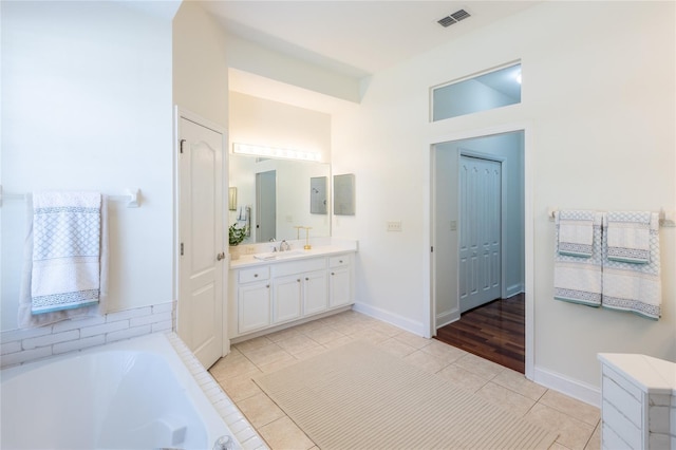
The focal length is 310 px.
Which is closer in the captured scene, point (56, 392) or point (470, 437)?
point (56, 392)

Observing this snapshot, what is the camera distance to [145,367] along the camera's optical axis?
1.77m

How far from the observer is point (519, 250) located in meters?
4.96

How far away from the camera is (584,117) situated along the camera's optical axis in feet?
7.42

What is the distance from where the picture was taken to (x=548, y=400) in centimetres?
229

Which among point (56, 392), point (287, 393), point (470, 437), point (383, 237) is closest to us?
point (56, 392)

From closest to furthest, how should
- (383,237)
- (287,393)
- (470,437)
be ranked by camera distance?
(470,437), (287,393), (383,237)

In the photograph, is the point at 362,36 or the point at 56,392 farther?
the point at 362,36

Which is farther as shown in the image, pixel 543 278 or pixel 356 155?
pixel 356 155

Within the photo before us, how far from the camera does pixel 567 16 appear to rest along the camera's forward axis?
2322 millimetres

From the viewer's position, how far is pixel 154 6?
6.46 ft

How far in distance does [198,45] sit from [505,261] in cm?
467

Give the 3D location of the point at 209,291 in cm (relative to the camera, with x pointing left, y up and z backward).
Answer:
(112, -58, -275)

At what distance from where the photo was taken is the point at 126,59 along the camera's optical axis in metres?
1.98

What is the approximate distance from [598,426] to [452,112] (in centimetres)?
281

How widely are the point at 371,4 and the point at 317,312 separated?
3.17 metres

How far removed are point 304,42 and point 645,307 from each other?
11.3 feet

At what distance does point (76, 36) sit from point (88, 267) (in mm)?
1353

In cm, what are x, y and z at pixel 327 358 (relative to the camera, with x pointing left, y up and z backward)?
(9, -125, -293)

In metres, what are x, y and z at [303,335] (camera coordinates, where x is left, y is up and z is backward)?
(0.38, -1.23, -3.48)

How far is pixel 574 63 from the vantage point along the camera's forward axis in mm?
2305

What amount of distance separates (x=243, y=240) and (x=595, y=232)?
10.6 ft

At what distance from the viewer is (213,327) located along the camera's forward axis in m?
2.80
